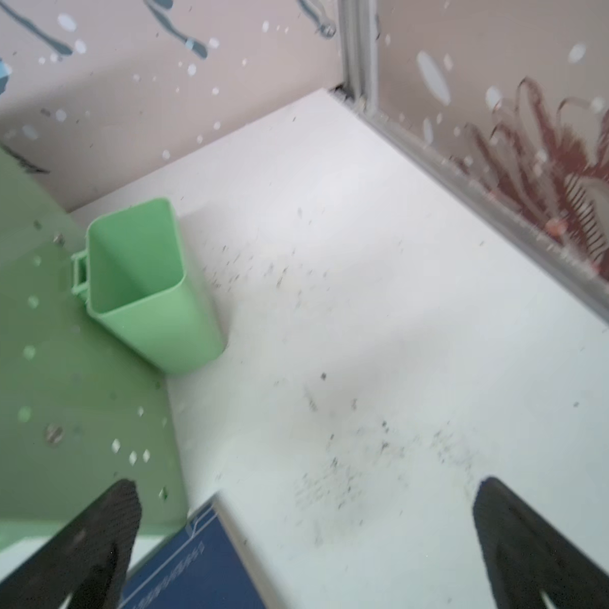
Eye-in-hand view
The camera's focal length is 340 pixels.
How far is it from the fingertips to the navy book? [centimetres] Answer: 17.2 cm.
